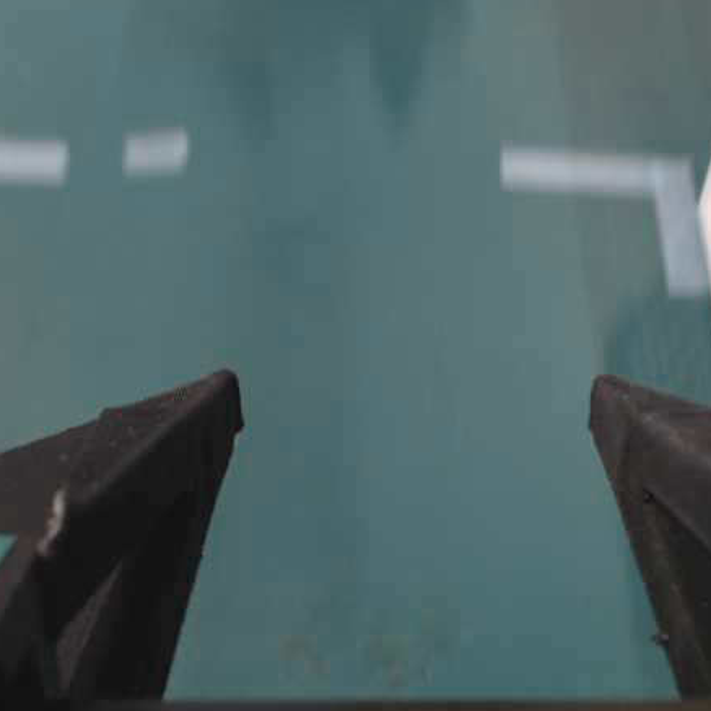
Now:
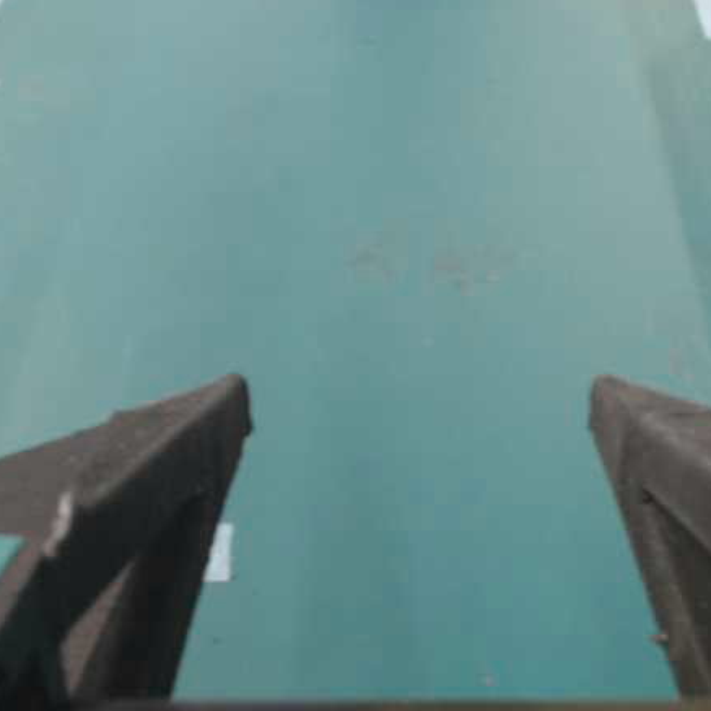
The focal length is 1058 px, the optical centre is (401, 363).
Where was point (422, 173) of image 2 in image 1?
[363, 512]
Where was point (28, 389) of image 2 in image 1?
out of view
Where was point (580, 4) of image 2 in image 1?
[539, 242]
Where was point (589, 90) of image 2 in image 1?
[544, 378]
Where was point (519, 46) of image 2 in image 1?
[472, 312]
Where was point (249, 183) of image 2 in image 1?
hidden
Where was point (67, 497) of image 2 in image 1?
on the gripper
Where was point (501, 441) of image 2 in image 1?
out of view
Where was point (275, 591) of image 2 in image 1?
out of view
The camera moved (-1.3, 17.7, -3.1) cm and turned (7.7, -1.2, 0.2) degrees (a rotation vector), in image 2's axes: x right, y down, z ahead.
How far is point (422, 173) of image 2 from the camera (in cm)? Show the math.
In image 1: (363, 512)
Lens distortion: small
Without the rotation = (363, 512) rotated by (-7.7, 1.2, -0.2) degrees = (385, 661)
Disparity in y = 661 − 173 = 488 px
Pixels from centre = 661 − 363 = 298 px
Depth = (focal length × move down − pixels from centre × move ahead) ÷ disparity = (1058 × 17.7 − 298 × (-3.1)) ÷ 488 = (18726.6 − (-923.8)) ÷ 488 = 19650.4 ÷ 488 = 40.3 cm
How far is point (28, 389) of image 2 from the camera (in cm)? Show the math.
In image 1: out of view, so can't triangulate
Depth ≈ 32.3 cm
